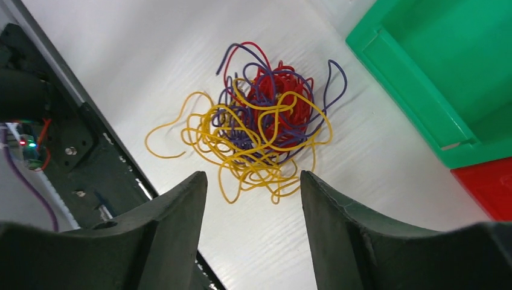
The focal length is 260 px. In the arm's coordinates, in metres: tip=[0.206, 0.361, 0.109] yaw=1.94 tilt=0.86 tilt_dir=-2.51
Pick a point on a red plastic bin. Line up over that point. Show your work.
Red plastic bin: at (484, 178)
Spot straight below the gripper: (279, 159)
Offset right in the picture ≈ 0.136 m
Offset up in the picture ≈ -0.006 m
Picture right, in the arm's axes = (cos(yaw), sin(yaw)) = (cos(1.94), sin(1.94)) = (-0.361, 0.933)
Picture up, in the arm's axes = (-sin(yaw), cos(yaw)) = (-0.933, -0.361)
Move = offset right · picture right + offset up · picture up = 0.136 · (-0.361, 0.933) + (-0.006) · (-0.933, -0.361) = (-0.043, 0.129) m
Goal = tip + move = (0.206, 0.361) + (-0.043, 0.129) = (0.163, 0.490) m
Distance to move = √((-0.043)² + 0.129²) = 0.136 m
Lined up to begin with (within 0.02 m)? 0.136 ≥ 0.02, so no
